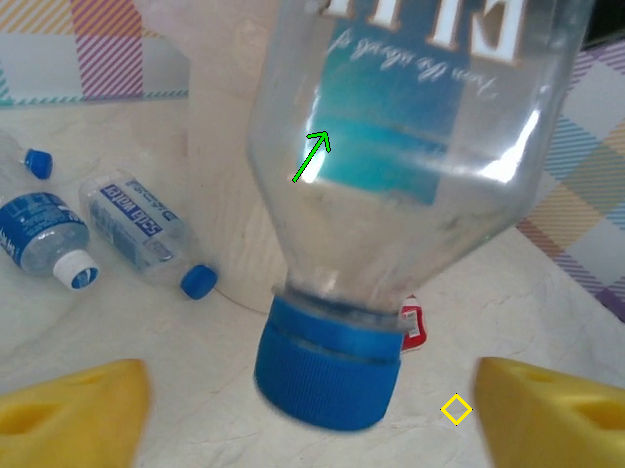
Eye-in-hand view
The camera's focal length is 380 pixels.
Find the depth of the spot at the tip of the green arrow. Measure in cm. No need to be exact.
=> 7 cm
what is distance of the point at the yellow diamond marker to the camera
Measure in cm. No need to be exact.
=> 39 cm
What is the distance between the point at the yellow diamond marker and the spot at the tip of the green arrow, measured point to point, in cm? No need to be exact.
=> 41 cm
